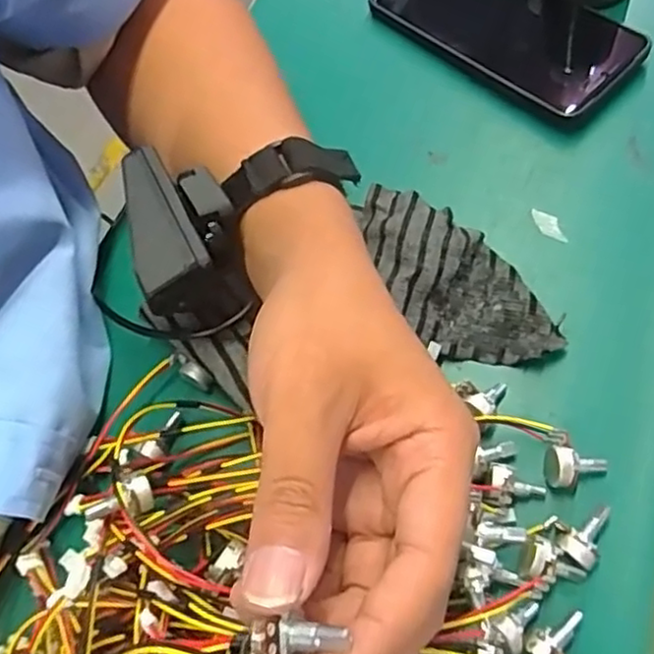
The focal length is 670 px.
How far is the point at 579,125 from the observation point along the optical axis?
1.165 feet

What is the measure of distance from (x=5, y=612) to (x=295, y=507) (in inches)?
6.88

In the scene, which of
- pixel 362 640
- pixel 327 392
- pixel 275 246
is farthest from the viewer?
pixel 275 246

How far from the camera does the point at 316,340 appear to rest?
0.726ft

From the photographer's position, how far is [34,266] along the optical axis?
0.31 metres

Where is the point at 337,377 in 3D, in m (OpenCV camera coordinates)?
(0.004, 0.015, 0.214)

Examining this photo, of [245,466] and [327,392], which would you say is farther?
[245,466]

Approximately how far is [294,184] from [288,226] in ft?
0.06

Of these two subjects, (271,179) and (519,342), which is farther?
(519,342)

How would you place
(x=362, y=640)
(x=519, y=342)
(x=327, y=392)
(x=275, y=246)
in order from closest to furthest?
(x=362, y=640)
(x=327, y=392)
(x=275, y=246)
(x=519, y=342)

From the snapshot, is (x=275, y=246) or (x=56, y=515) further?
(x=56, y=515)

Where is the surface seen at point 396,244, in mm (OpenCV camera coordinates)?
(34, -41, 317)

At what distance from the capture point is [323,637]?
0.18m

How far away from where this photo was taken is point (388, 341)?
0.750ft

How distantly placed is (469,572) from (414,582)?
6.9 centimetres

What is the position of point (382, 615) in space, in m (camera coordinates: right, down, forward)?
(0.015, 0.074, 0.184)

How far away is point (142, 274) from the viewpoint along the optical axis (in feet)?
0.90

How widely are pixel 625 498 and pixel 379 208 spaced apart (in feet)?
0.57

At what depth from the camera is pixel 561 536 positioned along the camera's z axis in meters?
0.26

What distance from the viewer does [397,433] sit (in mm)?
218

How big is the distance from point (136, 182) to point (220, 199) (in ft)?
0.12

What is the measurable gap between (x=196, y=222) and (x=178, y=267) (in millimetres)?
20

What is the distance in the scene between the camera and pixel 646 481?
0.28 metres
